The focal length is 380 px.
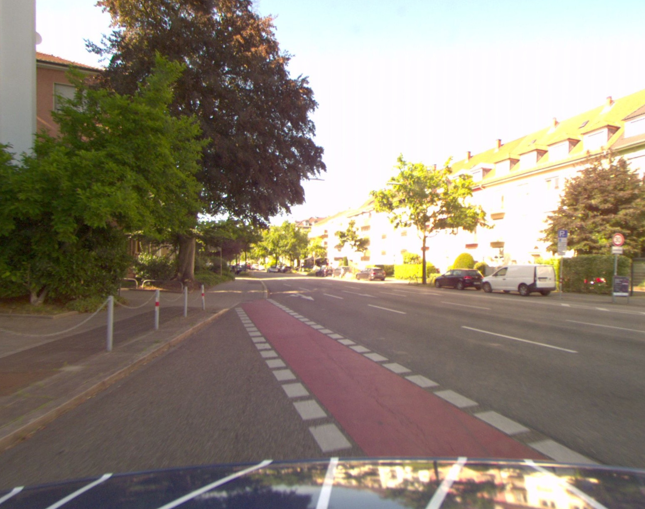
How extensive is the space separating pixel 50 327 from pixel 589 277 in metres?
25.7

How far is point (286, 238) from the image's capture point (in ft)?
242

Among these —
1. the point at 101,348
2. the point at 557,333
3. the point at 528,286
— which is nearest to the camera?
the point at 101,348

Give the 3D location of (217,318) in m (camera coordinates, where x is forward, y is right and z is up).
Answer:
(11.70, -3.21, -1.99)

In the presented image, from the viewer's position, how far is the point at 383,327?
9.95 m

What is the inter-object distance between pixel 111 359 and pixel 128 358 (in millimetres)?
256

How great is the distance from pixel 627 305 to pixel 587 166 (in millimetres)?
13285

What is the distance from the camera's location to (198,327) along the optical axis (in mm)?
9819

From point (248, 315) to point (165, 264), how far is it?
823 centimetres

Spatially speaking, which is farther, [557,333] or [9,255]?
[9,255]

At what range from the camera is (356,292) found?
21613 millimetres

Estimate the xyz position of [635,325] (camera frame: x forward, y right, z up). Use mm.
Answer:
(9799, 8446, -1926)

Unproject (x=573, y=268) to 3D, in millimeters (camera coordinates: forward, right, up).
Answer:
(22782, 15578, -878)

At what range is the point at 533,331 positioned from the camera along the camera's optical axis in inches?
354

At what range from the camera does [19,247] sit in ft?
35.7

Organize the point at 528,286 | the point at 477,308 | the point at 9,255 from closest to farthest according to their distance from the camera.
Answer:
the point at 9,255, the point at 477,308, the point at 528,286

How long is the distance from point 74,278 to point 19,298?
1.33 m

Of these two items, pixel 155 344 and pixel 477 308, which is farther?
pixel 477 308

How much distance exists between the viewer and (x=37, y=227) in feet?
35.7

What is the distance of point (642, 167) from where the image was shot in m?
23.3

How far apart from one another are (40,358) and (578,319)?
520 inches

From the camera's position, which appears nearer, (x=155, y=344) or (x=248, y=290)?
(x=155, y=344)

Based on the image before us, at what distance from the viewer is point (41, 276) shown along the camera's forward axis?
33.9 feet
